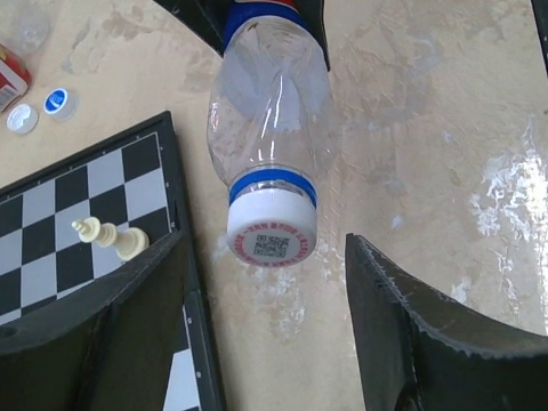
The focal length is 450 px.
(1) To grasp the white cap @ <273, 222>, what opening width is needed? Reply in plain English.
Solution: It's about 2.8 cm across.
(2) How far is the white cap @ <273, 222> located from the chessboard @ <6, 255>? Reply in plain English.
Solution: Estimated: 34.4 cm.
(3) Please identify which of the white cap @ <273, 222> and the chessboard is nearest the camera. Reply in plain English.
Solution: That would be the white cap.
